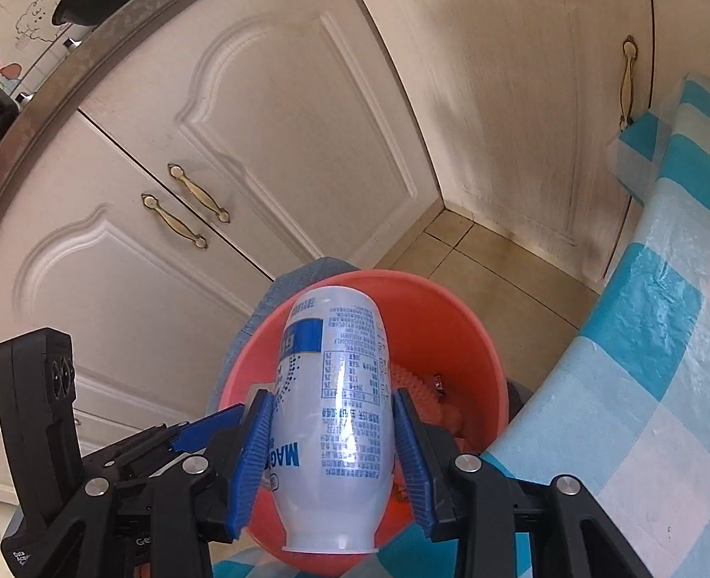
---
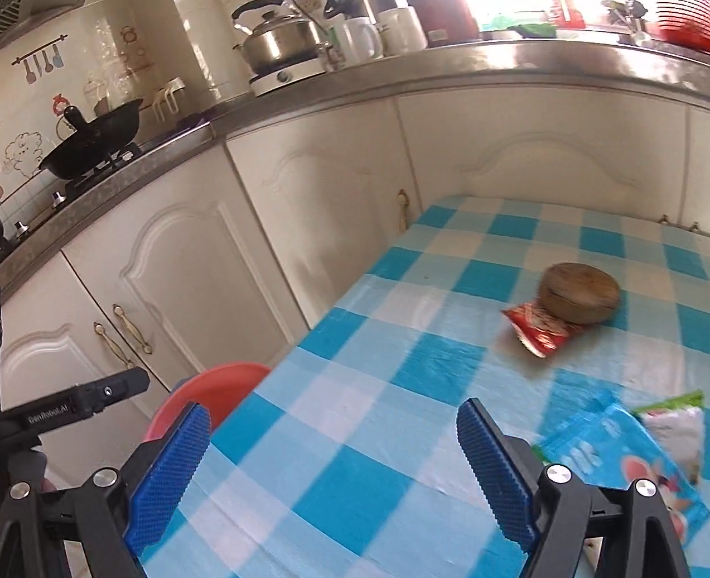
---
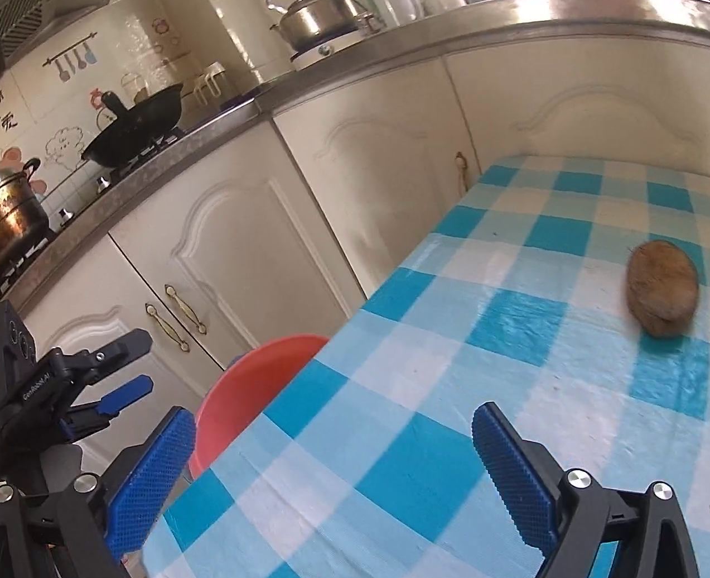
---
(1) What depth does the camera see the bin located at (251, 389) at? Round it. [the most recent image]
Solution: 43 cm
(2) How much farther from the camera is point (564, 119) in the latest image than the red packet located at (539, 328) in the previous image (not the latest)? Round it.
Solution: 11 cm
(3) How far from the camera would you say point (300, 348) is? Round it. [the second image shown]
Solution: 30 cm
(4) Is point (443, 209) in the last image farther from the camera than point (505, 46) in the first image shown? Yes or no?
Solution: Yes
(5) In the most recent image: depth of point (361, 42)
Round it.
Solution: 41 cm
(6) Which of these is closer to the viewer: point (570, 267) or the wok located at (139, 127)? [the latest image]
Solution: Point (570, 267)
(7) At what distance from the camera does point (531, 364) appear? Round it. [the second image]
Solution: 22 cm
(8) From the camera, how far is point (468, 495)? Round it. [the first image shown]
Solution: 7 cm
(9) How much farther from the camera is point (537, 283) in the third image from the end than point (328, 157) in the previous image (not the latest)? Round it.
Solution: 12 cm
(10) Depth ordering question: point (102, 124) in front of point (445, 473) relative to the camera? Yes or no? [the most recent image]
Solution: No
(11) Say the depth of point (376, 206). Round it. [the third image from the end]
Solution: 68 cm
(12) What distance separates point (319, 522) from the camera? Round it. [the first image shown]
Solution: 8 cm
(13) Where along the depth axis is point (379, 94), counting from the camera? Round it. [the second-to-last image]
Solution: 44 cm
